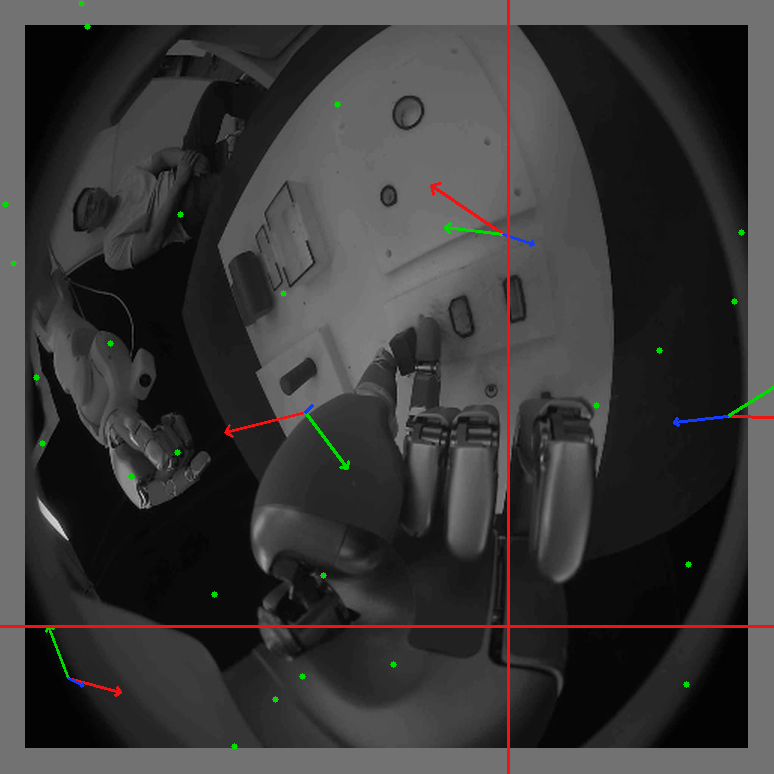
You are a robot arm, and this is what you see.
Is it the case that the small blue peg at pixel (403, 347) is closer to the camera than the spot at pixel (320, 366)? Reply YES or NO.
YES
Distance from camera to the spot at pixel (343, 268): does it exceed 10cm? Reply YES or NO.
YES
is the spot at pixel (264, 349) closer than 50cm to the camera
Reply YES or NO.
YES
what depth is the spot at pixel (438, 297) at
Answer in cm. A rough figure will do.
Maybe 13cm.
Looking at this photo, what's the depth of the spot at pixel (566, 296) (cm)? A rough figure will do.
The spot at pixel (566, 296) sits about 10cm away.
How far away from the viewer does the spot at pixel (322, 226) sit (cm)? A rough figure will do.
It's about 15cm away.
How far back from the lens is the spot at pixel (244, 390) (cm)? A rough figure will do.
Around 32cm.
